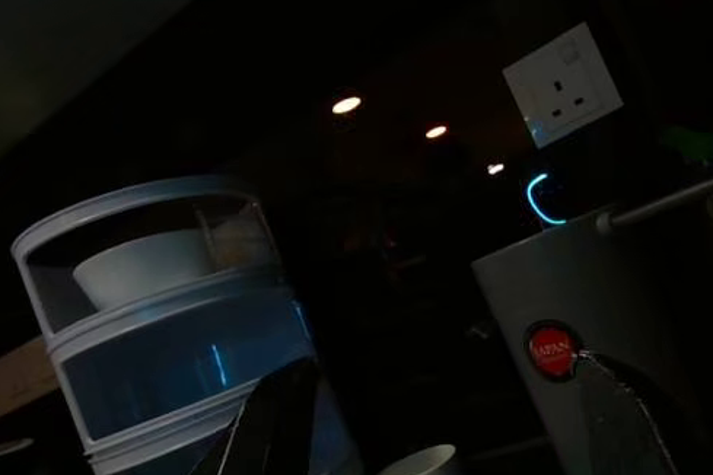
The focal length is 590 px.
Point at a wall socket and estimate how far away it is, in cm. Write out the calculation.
Position in the image: (566, 80)
Endpoints: (541, 47), (582, 126)
Size in the image = √((582 − 541)² + (126 − 47)²) = 89 px
Actual size ≈ 8.9 cm
Distance from the camera = focal length × actual size / size in the image = 590 × 8.9 / 89 = 59.0 cm
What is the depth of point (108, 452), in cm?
51.6
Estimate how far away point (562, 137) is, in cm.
57.9
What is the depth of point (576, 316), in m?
0.423
